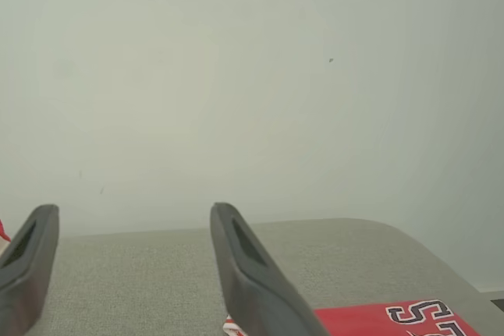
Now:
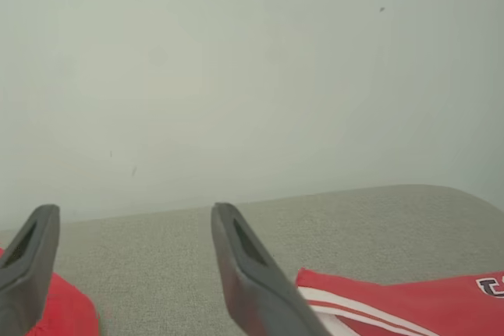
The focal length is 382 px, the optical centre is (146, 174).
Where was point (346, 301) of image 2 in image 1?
hidden
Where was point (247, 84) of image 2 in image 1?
[209, 118]
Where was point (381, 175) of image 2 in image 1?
[326, 207]
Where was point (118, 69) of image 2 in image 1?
[91, 97]
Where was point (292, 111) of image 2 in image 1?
[249, 145]
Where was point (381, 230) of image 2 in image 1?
[315, 259]
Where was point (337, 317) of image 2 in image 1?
out of view
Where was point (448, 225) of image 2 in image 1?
[374, 258]
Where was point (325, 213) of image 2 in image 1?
[269, 242]
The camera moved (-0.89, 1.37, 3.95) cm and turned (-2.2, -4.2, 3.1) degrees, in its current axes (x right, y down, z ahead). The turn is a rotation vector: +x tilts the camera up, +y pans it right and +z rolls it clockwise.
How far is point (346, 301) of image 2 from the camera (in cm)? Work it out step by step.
Same point in image 1: hidden, so can't triangulate
Estimated depth ~ 26.7 cm
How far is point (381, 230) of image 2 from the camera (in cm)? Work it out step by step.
Same point in image 1: (315, 259)
Lens distortion: small
With the camera's turn undone = (315, 259) rotated by (2.2, 4.2, -3.1) degrees = (352, 236)
Parallax in x = 352 - 381 = -29 px
Pixels from centre = 352 - 146 = 206 px
Depth = (focal length * move right - pixels from centre * move ahead) / parallax = (382 * (-0.89) - 206 * 3.95) / (-29) = (-339.98 - 813.7) / (-29) = -1153.68 / (-29) = 39.8 cm
